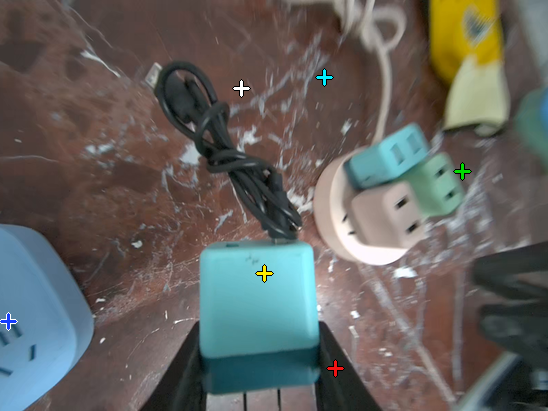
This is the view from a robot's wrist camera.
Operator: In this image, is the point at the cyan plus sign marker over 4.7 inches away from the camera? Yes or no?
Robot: Yes.
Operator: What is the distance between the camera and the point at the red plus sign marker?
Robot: Roughly 2.8 inches.
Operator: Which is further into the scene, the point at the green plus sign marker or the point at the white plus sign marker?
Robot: The point at the green plus sign marker is further.
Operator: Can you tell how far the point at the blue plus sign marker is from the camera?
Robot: It's 4.6 inches away.
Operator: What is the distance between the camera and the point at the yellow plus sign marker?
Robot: It's about 3.0 inches away.
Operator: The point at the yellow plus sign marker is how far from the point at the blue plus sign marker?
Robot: 5.9 inches
